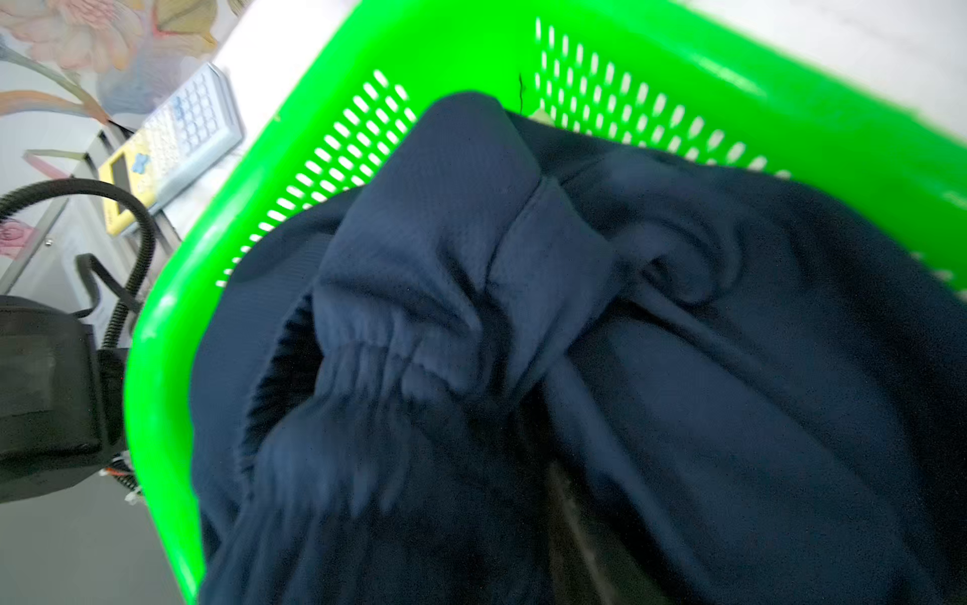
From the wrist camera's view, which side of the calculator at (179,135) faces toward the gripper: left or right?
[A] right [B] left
A
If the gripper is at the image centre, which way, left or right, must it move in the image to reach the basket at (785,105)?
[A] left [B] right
B
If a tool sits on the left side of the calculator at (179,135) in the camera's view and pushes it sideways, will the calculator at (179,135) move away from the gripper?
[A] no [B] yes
A
